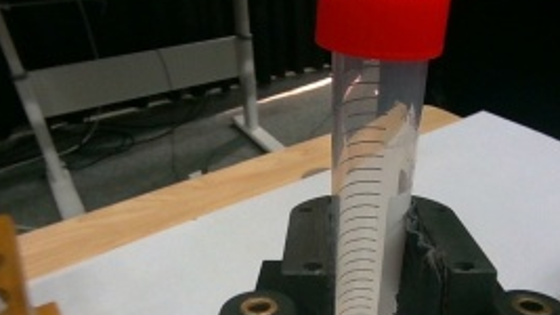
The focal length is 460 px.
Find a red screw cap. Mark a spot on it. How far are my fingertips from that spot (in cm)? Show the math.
Where the fingertips would meet: at (363, 251), depth ≈ 11.4 cm
Red screw cap: at (382, 13), depth ≈ 6.3 cm
Ahead = object depth − fingertip depth = 6.3 − 11.4 = -5.1 cm
Right of the fingertips ≈ -0.2 cm
Down from the fingertips ≈ -3.6 cm
Straight-line distance = √(ahead² + right² + down²) = √((-5.1)² + (-0.2)² + (-3.6)²) = 6.2 cm
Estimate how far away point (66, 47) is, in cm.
164.6
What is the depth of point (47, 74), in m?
1.42
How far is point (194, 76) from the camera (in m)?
1.70
